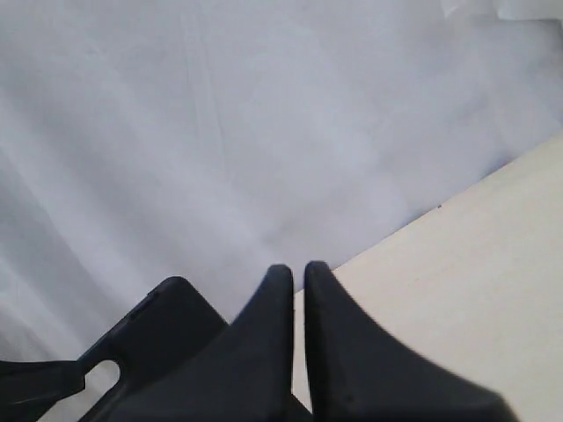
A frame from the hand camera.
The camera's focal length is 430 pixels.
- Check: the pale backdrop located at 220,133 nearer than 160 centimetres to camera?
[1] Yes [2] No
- [1]
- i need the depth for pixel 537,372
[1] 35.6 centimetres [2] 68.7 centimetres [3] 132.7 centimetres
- [1]
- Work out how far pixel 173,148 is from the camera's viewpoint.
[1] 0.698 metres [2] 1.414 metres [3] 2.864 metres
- [1]
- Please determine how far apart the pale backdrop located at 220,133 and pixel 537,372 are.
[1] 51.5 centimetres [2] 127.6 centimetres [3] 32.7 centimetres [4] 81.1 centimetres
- [1]
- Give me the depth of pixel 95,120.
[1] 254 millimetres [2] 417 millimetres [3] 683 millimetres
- [3]
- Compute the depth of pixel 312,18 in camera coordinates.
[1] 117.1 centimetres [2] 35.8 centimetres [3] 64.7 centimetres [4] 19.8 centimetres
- [3]
